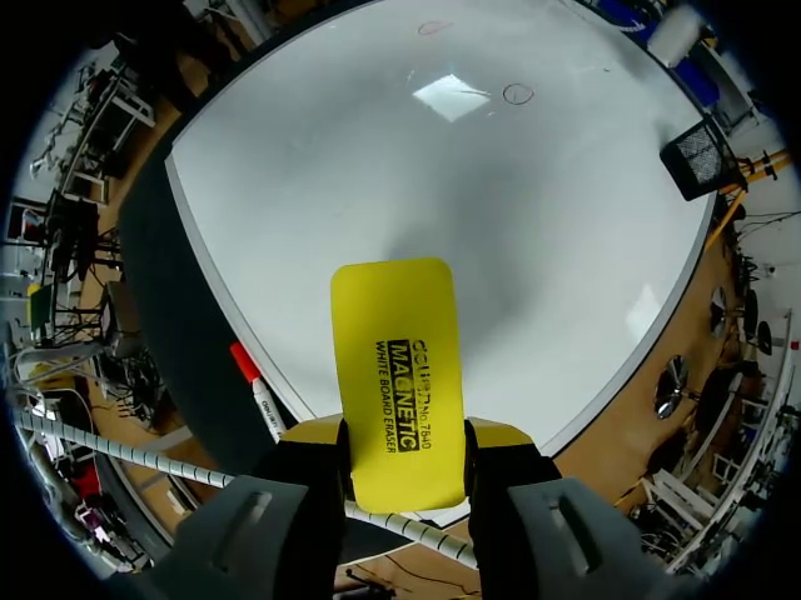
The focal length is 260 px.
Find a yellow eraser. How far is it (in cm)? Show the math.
Location: (393, 309)
Edge pixels: (340, 391), (459, 381)
Span in the image = sqrt((459 - 340)^2 + (391 - 381)^2) = 119 px
Physical span: about 4.5 cm
Depth = focal length * physical span / span in the image = 260 * 4.5 / 119 = 9.8 cm
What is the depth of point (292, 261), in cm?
19.5
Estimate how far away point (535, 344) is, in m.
0.182
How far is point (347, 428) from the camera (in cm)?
9.5
